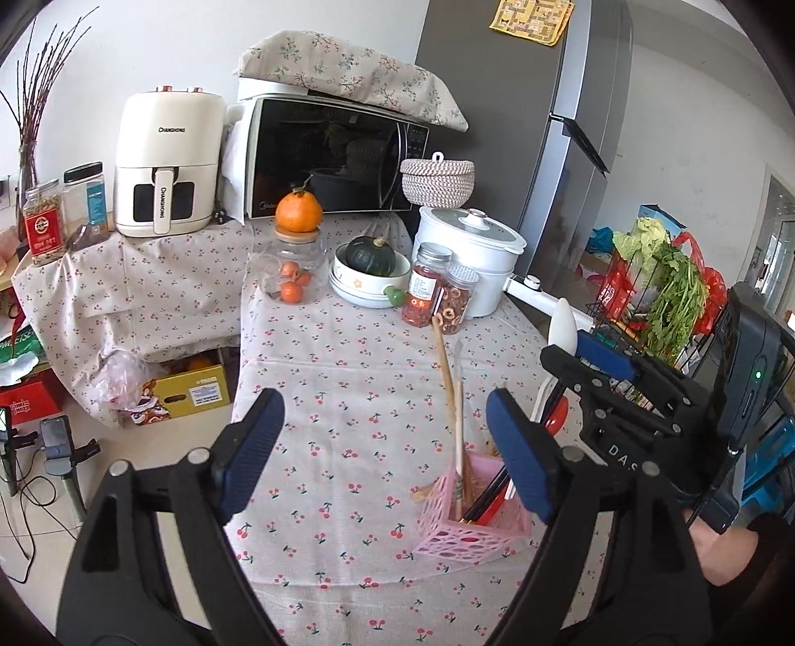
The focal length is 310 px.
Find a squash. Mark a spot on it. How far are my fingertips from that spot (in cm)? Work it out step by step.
Where the fingertips would meet: pixel (383, 392), depth ≈ 13.1 cm
Squash: pixel (371, 256), depth ≈ 55.5 cm
Ahead = object depth - fingertip depth = 55.5 - 13.1 = 42.4 cm
Right of the fingertips ≈ -2.3 cm
Down from the fingertips ≈ -13.8 cm
Distance = √(ahead² + right² + down²) = √(42.4² + (-2.3)² + (-13.8)²) = 44.6 cm
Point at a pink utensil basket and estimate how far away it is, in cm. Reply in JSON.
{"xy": [448, 539], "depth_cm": 19.6}
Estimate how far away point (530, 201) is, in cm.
71.1
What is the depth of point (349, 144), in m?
0.58
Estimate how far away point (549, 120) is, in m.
0.59
